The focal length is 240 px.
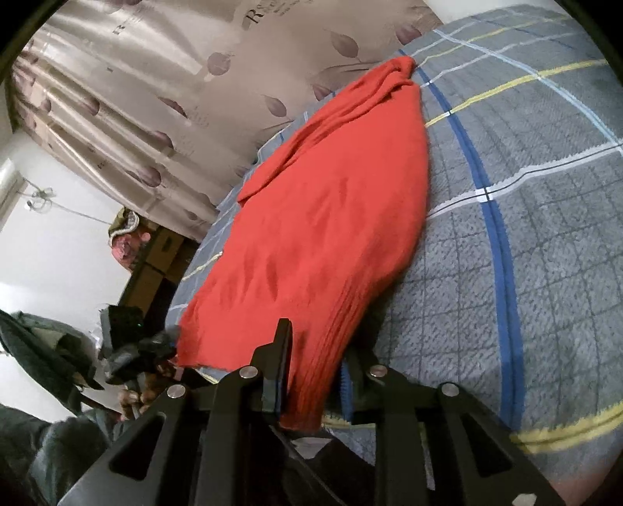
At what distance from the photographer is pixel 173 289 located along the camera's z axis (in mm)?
1196

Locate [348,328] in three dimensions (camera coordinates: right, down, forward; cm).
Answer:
(1.6, 2.8, 9.8)

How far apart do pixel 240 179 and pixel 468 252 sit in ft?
3.04

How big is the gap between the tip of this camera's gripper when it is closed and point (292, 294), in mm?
38

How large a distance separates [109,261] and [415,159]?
64.87 inches

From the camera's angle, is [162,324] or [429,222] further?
[162,324]

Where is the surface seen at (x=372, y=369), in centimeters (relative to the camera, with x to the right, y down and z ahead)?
(2.2, 3.7, 7.7)

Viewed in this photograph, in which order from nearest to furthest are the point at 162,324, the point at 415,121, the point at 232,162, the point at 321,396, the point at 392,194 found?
the point at 321,396, the point at 392,194, the point at 415,121, the point at 232,162, the point at 162,324

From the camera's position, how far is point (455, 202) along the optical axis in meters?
0.11

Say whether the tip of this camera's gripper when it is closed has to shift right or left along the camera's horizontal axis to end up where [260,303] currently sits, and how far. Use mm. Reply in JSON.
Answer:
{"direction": "left", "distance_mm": 42}

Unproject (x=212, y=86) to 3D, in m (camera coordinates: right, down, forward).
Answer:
(-0.294, -0.528, 0.526)

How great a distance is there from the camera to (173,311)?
21.52 inches

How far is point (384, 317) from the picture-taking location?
0.11 m

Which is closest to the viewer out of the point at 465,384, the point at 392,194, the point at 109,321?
the point at 465,384

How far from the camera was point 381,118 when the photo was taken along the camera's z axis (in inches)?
8.72

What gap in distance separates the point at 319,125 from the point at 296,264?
28.2 cm

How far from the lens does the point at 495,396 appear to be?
5.5 centimetres

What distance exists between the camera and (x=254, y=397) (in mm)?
70

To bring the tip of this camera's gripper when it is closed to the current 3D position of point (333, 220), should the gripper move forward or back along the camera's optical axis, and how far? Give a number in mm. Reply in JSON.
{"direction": "forward", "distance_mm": 47}

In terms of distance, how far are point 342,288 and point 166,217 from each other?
1.29 m

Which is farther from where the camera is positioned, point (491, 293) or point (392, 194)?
point (392, 194)

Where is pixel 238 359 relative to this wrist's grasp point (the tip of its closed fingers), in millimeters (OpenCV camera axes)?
(-60, 42, 50)

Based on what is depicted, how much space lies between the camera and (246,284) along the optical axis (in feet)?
0.75

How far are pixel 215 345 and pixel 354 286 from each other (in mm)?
184

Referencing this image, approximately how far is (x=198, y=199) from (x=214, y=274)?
0.76m

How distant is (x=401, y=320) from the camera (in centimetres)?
10.2

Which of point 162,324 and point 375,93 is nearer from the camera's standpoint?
point 375,93
